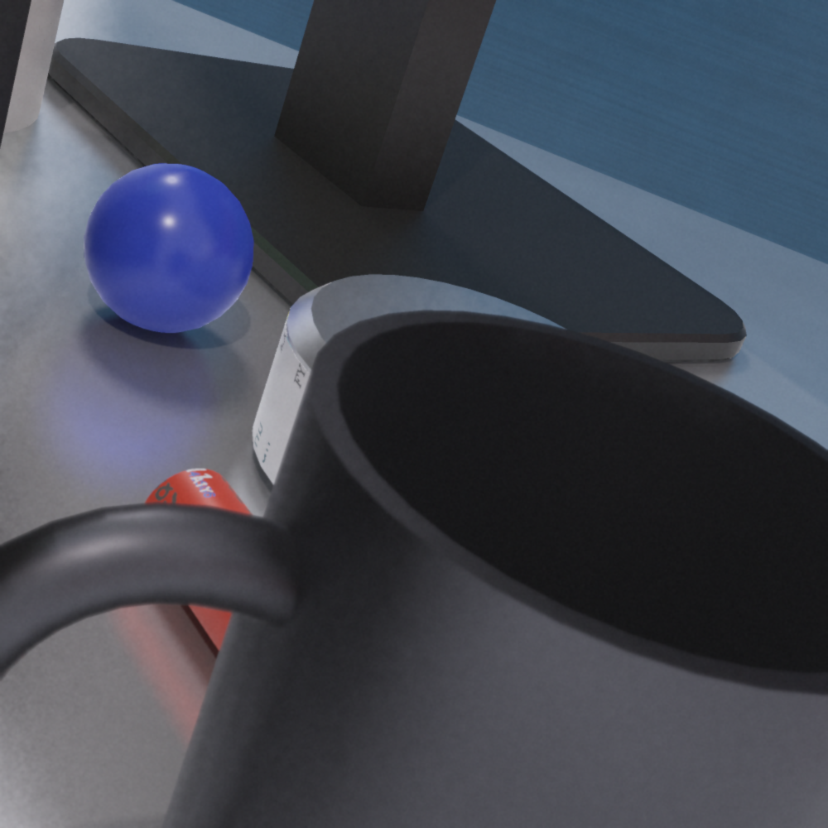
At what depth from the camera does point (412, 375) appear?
0.180 meters

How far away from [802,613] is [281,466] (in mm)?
69

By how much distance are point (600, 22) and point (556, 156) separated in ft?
0.523

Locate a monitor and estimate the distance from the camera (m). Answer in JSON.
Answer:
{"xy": [380, 170], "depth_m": 0.453}

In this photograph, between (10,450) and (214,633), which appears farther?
(10,450)

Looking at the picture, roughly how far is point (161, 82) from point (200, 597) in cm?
39.3

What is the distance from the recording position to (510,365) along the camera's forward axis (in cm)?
18.8

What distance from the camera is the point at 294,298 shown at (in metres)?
0.391

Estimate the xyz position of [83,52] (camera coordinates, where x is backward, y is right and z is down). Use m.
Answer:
(-0.506, -0.114, -0.124)

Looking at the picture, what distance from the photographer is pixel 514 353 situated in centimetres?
18.7

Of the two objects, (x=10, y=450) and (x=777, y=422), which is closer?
(x=777, y=422)

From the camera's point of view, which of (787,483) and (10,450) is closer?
(787,483)

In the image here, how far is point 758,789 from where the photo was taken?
0.437 feet

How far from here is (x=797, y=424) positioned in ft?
1.445

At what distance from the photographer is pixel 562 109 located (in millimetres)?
781

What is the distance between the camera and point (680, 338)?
0.447m

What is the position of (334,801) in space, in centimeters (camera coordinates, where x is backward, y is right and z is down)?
(-14.2, -0.8, 3.7)
